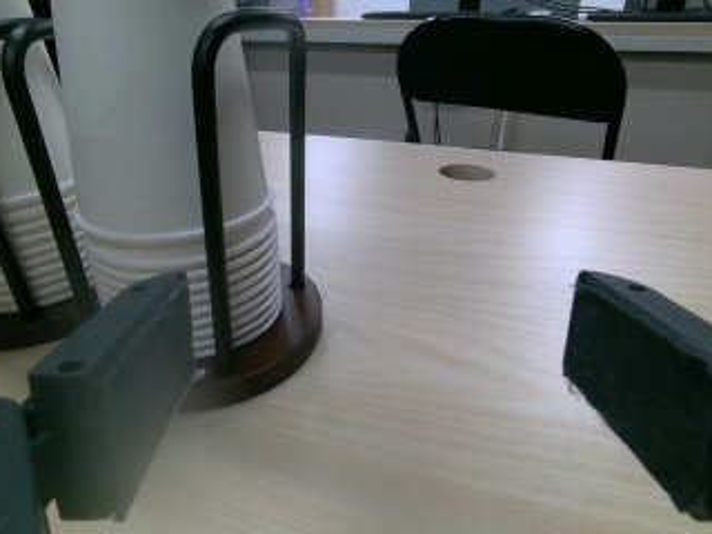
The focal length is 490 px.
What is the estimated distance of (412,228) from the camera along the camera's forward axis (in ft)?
1.081

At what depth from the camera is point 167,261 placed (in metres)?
0.164

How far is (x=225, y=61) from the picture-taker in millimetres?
155

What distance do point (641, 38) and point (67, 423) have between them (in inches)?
62.62

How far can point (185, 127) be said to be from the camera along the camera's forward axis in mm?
151

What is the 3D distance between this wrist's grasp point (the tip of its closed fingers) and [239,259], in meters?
0.080

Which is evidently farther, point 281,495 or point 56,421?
point 281,495

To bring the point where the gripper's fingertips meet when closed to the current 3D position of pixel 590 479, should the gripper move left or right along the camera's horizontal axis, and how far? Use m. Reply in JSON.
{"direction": "right", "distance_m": 0.071}

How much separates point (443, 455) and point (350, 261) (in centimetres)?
14.2

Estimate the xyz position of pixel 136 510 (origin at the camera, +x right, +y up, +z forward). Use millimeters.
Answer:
(-67, -74, 143)

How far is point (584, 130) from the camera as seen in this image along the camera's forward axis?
1.450 m

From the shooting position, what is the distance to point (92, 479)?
2.61 inches

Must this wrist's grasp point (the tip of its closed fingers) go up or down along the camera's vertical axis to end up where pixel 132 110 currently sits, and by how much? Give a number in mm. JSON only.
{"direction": "up", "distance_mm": 54}

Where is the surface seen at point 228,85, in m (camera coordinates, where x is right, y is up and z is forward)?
(-0.042, 0.060, 0.157)

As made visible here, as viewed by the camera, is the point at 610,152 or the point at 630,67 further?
the point at 630,67

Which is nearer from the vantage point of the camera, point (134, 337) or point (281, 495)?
point (134, 337)

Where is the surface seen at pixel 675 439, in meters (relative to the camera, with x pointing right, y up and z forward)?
(0.045, -0.024, 0.069)

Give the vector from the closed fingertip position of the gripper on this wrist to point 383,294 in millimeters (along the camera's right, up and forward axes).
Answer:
(10, -8, 142)

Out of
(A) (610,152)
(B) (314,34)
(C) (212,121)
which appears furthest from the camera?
(B) (314,34)

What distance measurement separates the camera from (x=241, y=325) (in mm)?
188

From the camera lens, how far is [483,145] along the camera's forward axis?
1.559 m

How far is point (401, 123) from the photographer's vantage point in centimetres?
159.1

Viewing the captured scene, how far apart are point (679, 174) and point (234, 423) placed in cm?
44.7

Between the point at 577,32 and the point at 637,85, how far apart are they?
2.313ft

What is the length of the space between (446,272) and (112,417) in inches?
8.92

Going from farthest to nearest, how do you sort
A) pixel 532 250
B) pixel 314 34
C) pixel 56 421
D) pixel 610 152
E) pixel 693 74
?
pixel 314 34 → pixel 693 74 → pixel 610 152 → pixel 532 250 → pixel 56 421

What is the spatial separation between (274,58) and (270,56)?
17 mm
